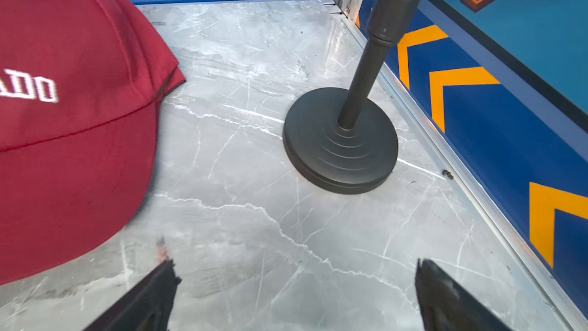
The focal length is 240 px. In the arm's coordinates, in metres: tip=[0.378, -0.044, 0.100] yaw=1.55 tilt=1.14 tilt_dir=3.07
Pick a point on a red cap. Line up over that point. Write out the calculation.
Red cap: pixel (67, 71)
Spot straight below the gripper: (281, 304)
Gap right in the image ≈ -0.157 m
Gap up in the image ≈ 0.114 m
Image right, in the arm's axes = (cos(yaw), sin(yaw)) = (cos(1.55), sin(1.55)) = (0.021, 1.000)
Image up, in the arm's axes = (-sin(yaw), cos(yaw)) = (-1.000, 0.021)
Move = gap right × image right + gap up × image up = -0.157 × (0.021, 1.000) + 0.114 × (-1.000, 0.021) = (-0.117, -0.155) m
Target = tip + move = (0.378, -0.044) + (-0.117, -0.155) = (0.261, -0.199) m
Distance to move = √((-0.117)² + (-0.155)²) = 0.194 m
Already lined up (within 0.02 m)? 0.194 ≥ 0.02, so no
